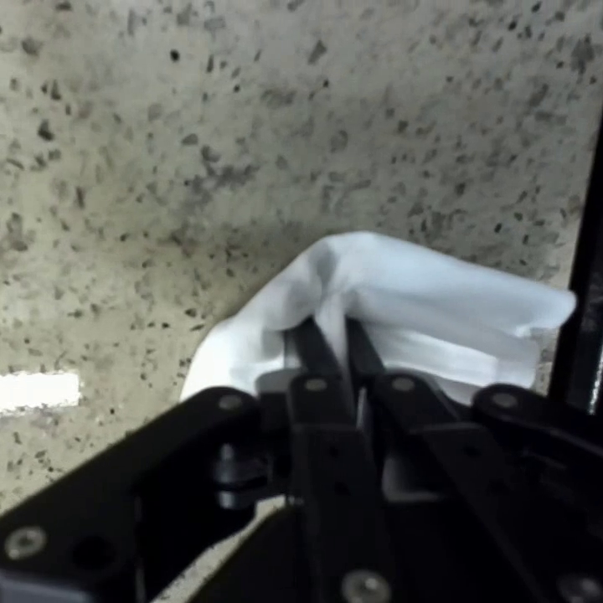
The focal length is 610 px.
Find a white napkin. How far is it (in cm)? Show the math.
Location: (450, 315)
Endpoints: (235, 315), (565, 319)
Size in pixels = sqrt((565 - 235)^2 + (319 - 315)^2) = 330 px
Physical size: about 9.3 cm
Distance from the camera = focal length * physical size / size in pixels = 610 * 9.3 / 330 = 17.2 cm
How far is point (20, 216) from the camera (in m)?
0.148
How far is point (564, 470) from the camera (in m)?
0.112
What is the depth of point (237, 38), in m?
0.143
